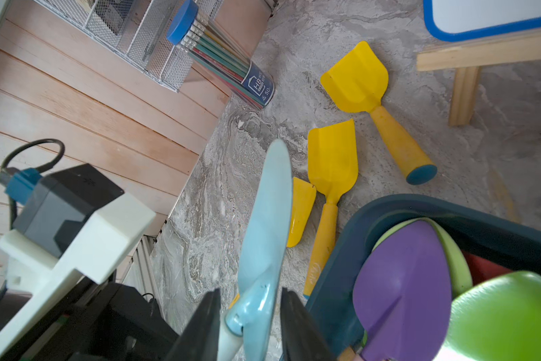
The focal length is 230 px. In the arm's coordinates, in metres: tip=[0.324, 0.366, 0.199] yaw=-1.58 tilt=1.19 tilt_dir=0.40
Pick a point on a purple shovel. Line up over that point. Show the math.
Purple shovel: pixel (403, 286)
Going straight down, the gripper lands at: (384, 314)
Offset right in the image ~ 0.021 m
Offset up in the image ~ 0.018 m
Image right, in the arm's axes = (cos(yaw), sin(yaw)) = (cos(-1.58), sin(-1.58)) = (-0.009, -1.000)
Image up, in the arm's axes = (-sin(yaw), cos(yaw)) = (1.000, -0.009)
Move = offset right * image right + offset up * image up = 0.021 * (-0.009, -1.000) + 0.018 * (1.000, -0.009) = (0.018, -0.021) m
New position = tip + move = (0.324, 0.366) + (0.018, -0.021) = (0.342, 0.345) m
Length of the move = sqrt(0.018**2 + (-0.021)**2) = 0.028 m
Lined up already (within 0.02 m)? 0.028 >= 0.02, so no
